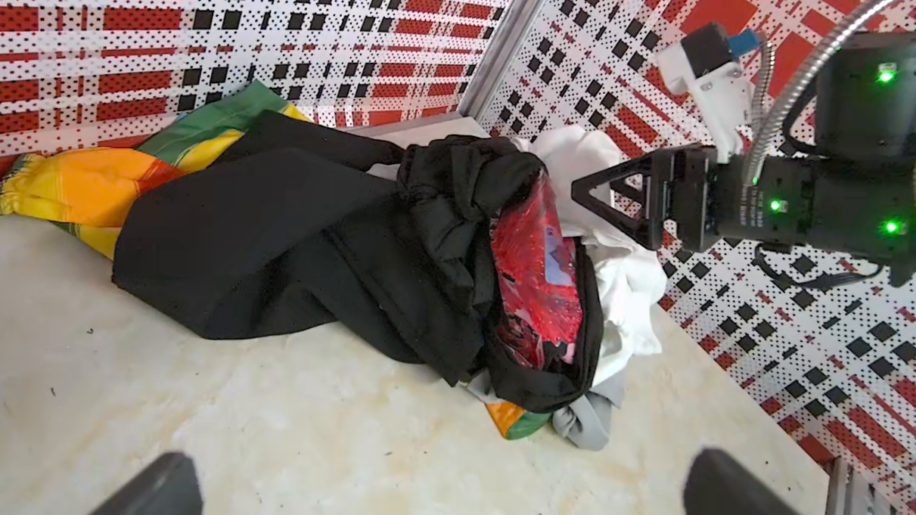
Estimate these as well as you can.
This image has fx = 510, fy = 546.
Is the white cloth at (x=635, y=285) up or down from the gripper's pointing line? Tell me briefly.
It's down in the gripper's frame.
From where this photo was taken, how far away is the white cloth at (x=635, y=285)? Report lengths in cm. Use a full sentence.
The estimated depth of the white cloth from the camera is 47.3 centimeters.
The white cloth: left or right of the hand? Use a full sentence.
Relative to the gripper, the white cloth is on the right.
